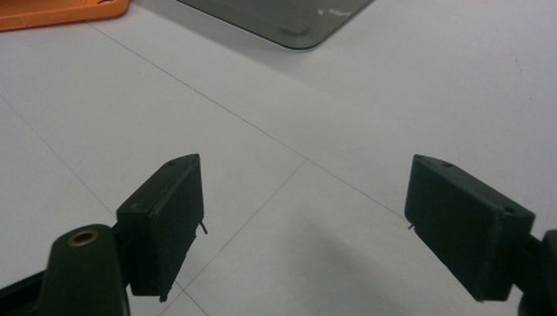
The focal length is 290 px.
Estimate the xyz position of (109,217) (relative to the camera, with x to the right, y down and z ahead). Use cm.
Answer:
(-8.8, 3.1, 14.8)

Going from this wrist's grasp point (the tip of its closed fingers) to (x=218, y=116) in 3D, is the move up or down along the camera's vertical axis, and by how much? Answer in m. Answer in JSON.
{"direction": "up", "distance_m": 0.034}

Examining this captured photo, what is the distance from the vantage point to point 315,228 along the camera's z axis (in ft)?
0.469

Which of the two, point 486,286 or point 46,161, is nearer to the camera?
point 486,286

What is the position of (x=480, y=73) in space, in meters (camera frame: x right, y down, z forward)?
(0.152, -0.063, 0.212)

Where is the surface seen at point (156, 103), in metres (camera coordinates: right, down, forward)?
(-0.084, -0.038, 0.198)

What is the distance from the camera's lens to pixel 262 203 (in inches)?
5.97

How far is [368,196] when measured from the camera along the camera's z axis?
153mm

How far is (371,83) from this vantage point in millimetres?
207

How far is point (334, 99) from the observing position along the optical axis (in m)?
0.197

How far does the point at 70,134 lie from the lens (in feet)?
0.599

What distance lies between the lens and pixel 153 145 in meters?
0.176

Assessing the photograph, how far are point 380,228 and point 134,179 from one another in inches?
5.35

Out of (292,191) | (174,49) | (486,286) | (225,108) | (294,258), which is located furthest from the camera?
(174,49)

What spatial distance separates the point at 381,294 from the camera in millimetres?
124

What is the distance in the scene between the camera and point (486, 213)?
0.216 feet

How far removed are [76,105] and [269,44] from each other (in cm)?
15.1

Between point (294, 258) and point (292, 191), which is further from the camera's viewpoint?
point (292, 191)

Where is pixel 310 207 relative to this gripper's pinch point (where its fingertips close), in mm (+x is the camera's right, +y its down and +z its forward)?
(8, 19, 37)

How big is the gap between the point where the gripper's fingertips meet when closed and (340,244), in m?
0.049

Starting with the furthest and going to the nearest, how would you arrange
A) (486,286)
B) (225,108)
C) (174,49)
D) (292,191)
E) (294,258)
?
(174,49), (225,108), (292,191), (294,258), (486,286)

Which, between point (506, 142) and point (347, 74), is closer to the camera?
point (506, 142)

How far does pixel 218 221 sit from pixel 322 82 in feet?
0.407

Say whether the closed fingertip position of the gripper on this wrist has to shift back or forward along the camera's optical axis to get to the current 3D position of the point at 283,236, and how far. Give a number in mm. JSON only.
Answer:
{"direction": "forward", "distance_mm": 28}

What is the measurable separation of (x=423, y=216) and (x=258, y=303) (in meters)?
0.078

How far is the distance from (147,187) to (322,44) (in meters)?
0.202
